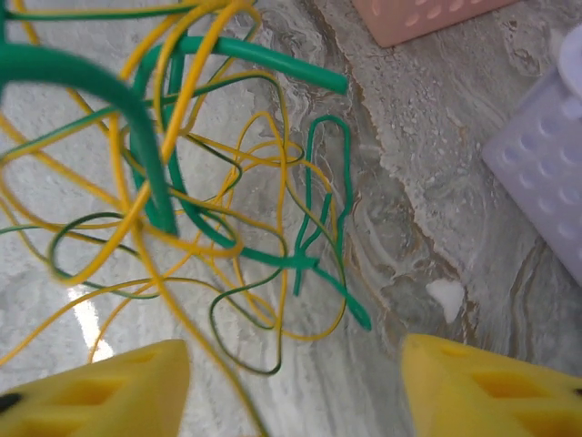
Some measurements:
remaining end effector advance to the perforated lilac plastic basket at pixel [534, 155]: 9.0 cm
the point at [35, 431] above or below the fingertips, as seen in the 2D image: Below
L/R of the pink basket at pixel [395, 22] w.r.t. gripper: Right
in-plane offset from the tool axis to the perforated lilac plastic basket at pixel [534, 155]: Right 11.1 cm, then up 2.9 cm
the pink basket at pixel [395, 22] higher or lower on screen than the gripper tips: Higher
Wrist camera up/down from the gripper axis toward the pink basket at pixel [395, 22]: Up
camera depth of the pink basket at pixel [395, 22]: 20.0 cm
